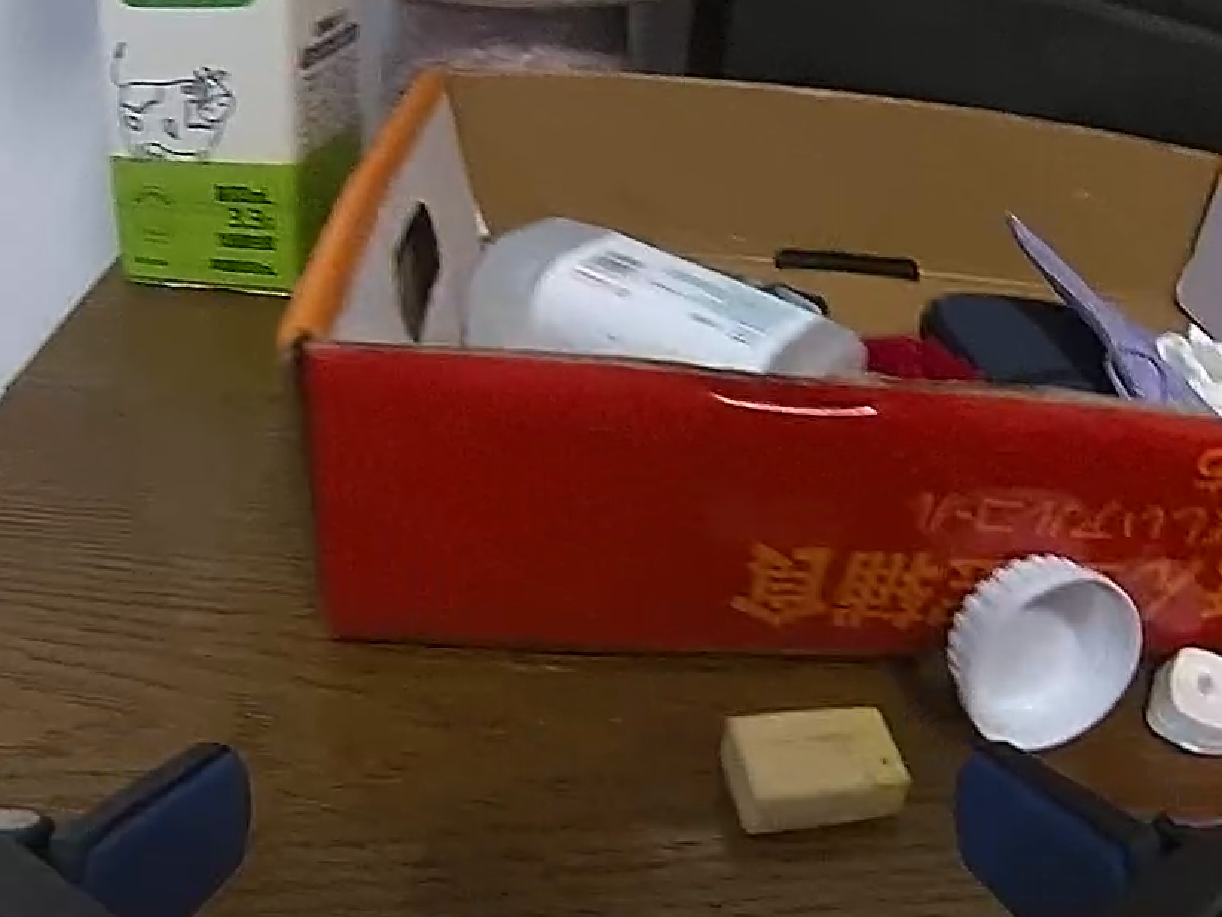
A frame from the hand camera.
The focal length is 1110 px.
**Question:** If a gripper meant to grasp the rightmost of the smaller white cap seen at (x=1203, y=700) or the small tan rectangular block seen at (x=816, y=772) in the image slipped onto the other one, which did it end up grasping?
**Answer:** The small tan rectangular block.

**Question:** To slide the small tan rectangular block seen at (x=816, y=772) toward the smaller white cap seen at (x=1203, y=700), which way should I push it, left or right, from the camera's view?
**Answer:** Right.

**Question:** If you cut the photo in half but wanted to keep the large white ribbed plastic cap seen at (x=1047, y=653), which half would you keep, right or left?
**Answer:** Right.

